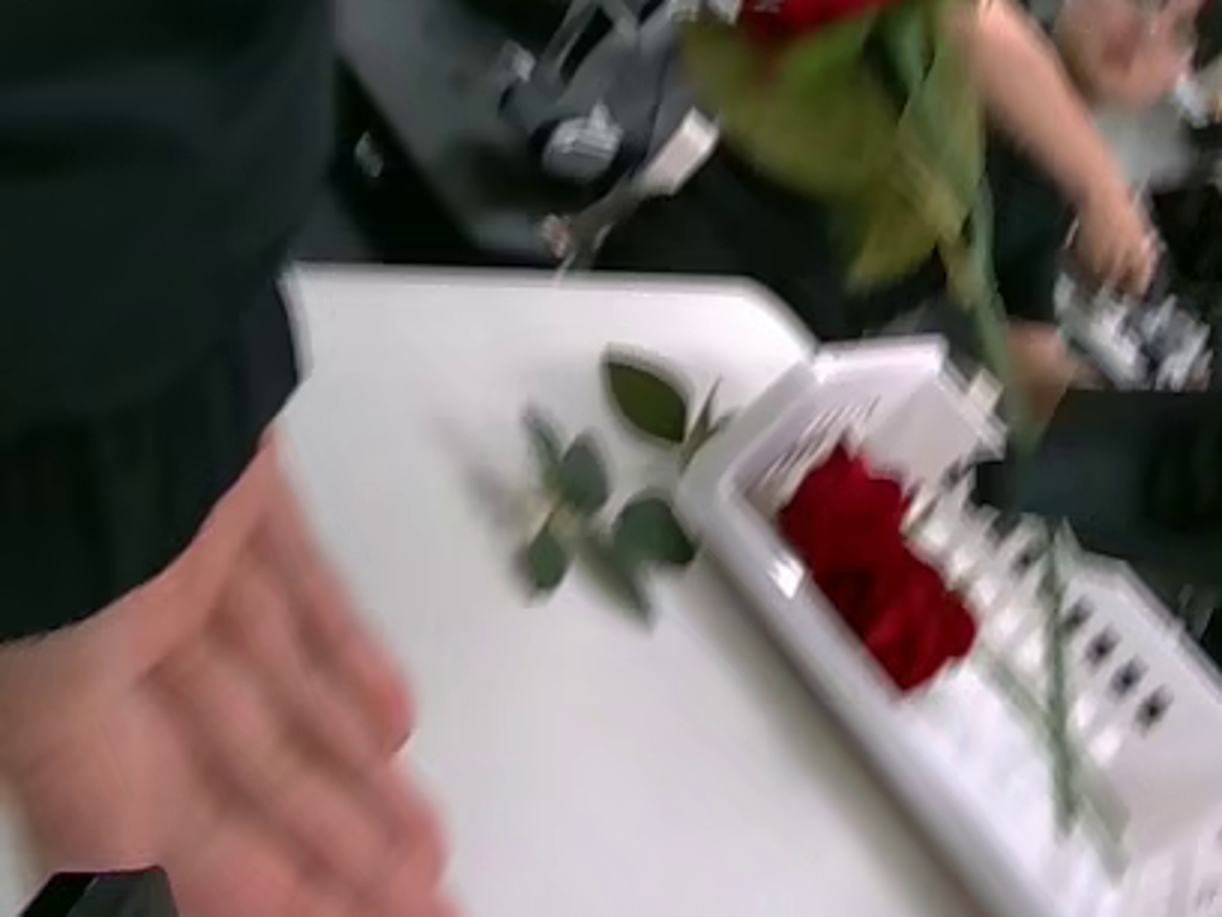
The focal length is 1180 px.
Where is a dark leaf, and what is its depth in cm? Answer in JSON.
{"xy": [657, 403], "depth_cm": 70.7}
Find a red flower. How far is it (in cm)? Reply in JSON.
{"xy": [852, 531], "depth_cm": 65.1}
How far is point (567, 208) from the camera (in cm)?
244.0
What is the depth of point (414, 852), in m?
0.274
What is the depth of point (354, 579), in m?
0.444
